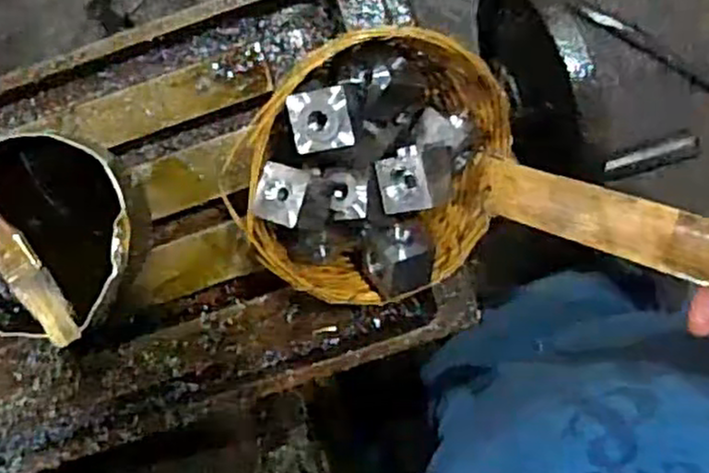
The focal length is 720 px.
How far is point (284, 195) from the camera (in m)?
0.35
